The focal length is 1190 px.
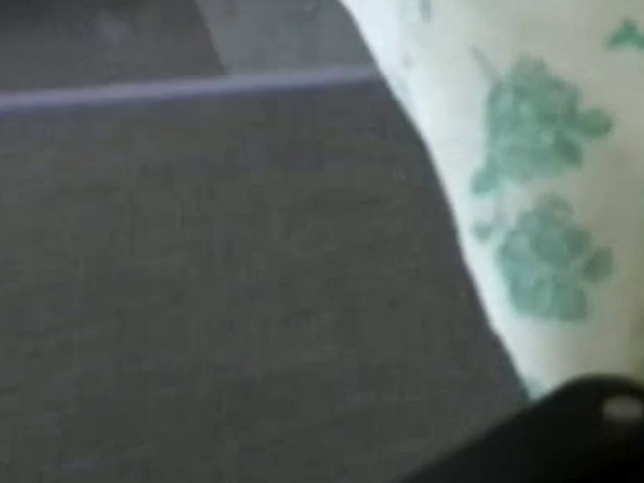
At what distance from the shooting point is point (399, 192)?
0.606 metres

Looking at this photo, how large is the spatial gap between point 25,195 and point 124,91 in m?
0.077

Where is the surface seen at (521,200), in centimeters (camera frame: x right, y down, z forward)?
(2.4, -0.5, 14.6)

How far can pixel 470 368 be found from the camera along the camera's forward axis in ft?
1.783

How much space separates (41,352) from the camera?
0.606m

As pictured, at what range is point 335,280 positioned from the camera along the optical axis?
1.926ft

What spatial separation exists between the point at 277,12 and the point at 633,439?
0.603m

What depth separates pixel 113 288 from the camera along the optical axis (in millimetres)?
616

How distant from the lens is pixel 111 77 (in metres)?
0.692

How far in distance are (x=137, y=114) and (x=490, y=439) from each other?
57.4 centimetres

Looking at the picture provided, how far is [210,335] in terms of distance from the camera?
58.8 cm

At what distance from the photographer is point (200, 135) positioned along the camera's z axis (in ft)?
2.151

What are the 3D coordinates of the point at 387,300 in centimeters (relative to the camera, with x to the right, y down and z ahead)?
(3.2, 2.8, 57.4)

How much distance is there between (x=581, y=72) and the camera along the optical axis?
13.9 cm

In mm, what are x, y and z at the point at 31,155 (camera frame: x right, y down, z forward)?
(-148, -46, 673)
